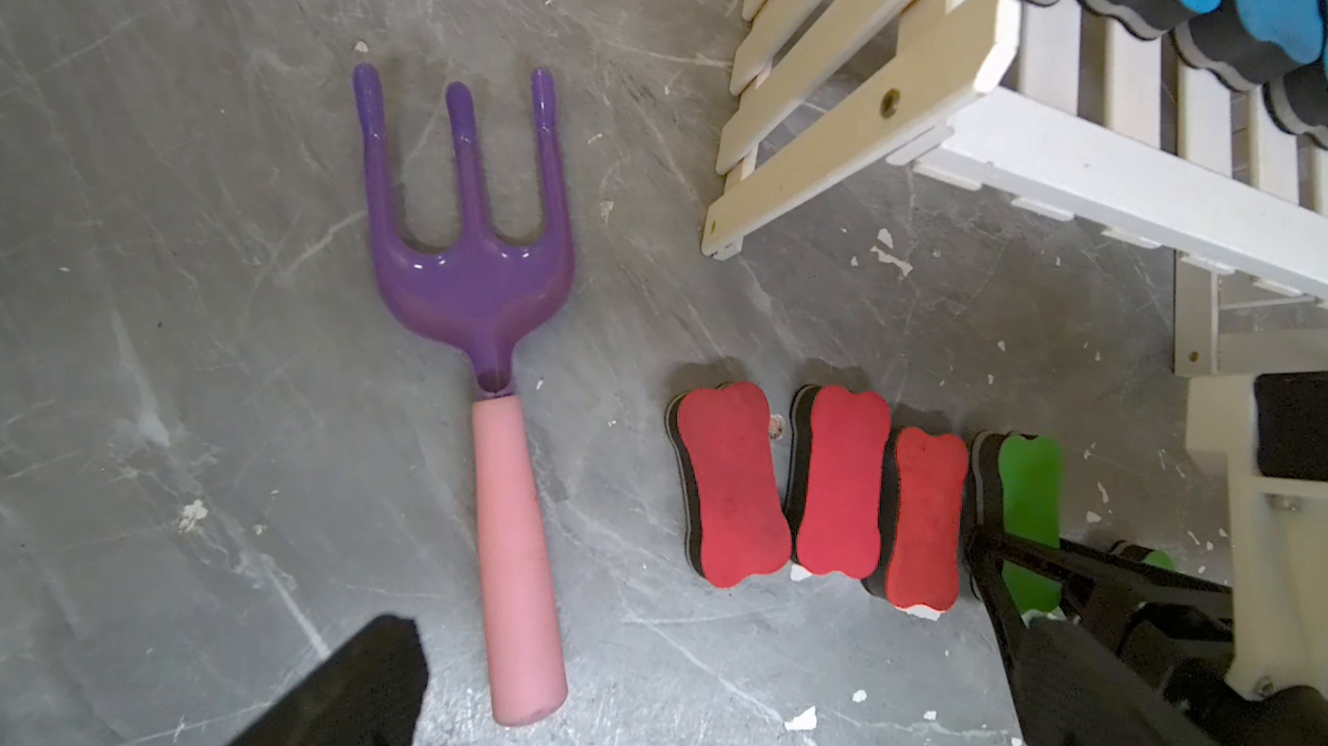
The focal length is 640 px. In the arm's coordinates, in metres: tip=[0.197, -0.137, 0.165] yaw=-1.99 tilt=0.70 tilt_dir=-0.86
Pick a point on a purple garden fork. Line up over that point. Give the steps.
Purple garden fork: at (507, 452)
Going straight down, the gripper lands at: (570, 498)
Gap right in the image ≈ -0.025 m
Gap up in the image ≈ 0.019 m
Image right, in the arm's axes = (cos(yaw), sin(yaw)) = (cos(-1.99), sin(-1.99)) = (-0.407, -0.913)
Image up, in the arm's axes = (-sin(yaw), cos(yaw)) = (0.913, -0.407)
Move = gap right · image right + gap up · image up = -0.025 · (-0.407, -0.913) + 0.019 · (0.913, -0.407) = (0.028, 0.015) m
Target = tip + move = (0.197, -0.137) + (0.028, 0.015) = (0.225, -0.122) m
Distance to move = √(0.028² + 0.015²) = 0.032 m
Lined up before moving (within 0.02 m)? 0.032 ≥ 0.02, so no
